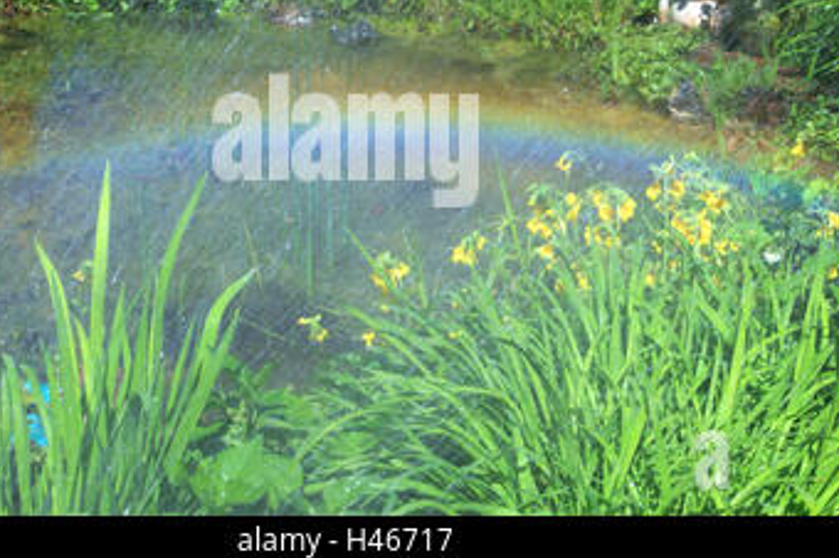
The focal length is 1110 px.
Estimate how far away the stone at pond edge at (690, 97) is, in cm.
528.5
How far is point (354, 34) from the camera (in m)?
6.12
